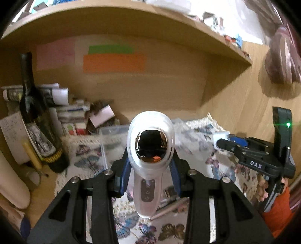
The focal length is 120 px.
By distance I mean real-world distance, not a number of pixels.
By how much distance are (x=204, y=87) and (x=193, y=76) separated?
3.96 inches

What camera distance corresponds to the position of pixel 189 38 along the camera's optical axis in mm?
237

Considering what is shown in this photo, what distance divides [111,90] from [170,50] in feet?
0.83

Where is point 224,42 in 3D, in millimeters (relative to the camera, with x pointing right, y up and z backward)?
(168, 181, -176)

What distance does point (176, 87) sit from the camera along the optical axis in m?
0.45

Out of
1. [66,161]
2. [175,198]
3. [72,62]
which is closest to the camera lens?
[175,198]

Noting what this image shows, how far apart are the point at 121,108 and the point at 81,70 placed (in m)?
0.20

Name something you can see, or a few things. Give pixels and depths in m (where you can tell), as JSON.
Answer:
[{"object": "adapter", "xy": [220, 137], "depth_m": 0.199}, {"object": "butterfly cloth", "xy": [177, 219]}, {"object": "wooden shelf", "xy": [131, 18]}, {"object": "bin", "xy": [113, 131], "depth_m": 0.307}, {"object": "dark wine bottle", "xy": [37, 116]}]

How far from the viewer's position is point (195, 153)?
348 mm

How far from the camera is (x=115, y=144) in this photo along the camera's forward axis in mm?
337

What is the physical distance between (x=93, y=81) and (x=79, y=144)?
200 millimetres

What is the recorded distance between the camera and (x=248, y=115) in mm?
314

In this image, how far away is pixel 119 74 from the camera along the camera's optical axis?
1.127ft

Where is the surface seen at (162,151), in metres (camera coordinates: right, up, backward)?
(0.009, -0.024, -0.090)

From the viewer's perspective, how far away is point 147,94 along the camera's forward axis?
16.65 inches

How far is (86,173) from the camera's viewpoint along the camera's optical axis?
0.745ft

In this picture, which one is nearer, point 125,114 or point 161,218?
point 161,218

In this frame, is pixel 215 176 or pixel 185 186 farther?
pixel 215 176
